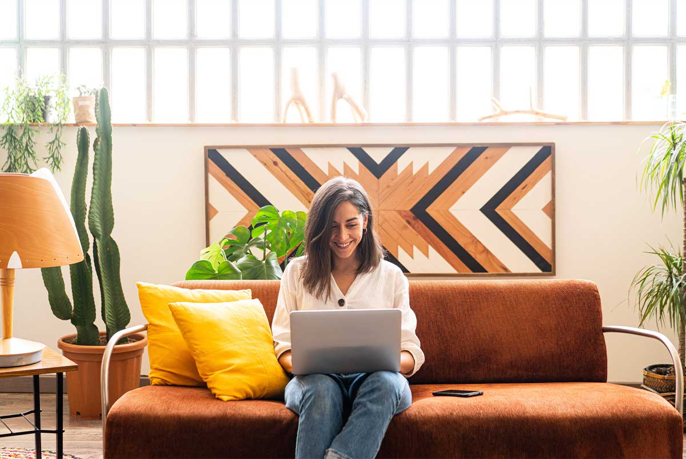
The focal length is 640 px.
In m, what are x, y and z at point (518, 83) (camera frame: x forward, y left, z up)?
(4.18, -1.14, 0.95)

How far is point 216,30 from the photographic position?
423 cm

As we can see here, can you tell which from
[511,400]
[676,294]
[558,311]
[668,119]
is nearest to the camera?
[511,400]

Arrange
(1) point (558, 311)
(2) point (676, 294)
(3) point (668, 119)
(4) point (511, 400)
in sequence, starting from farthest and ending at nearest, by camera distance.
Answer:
(3) point (668, 119), (2) point (676, 294), (1) point (558, 311), (4) point (511, 400)

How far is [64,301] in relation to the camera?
342 centimetres

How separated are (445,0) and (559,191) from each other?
1443 mm

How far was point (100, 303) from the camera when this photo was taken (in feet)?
13.0

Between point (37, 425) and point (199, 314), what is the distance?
2.51 feet

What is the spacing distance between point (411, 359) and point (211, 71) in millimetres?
2742

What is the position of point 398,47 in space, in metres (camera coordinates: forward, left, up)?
(4.21, -0.36, 1.19)

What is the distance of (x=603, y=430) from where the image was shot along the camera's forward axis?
204 centimetres

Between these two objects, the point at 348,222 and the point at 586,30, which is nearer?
the point at 348,222

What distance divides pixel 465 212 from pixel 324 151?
943 mm

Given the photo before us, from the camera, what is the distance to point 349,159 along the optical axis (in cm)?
395

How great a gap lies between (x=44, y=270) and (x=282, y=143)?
5.00 ft

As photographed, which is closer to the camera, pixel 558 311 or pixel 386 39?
pixel 558 311

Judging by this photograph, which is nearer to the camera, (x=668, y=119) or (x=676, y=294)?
(x=676, y=294)

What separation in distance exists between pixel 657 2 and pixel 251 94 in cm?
269

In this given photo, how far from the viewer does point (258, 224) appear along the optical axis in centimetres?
402

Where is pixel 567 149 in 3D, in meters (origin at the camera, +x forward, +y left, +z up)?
(3.90, -1.36, 0.49)

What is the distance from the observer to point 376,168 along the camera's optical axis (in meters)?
3.94

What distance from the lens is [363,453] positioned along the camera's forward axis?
1.84 metres

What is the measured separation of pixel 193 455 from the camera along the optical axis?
2010mm
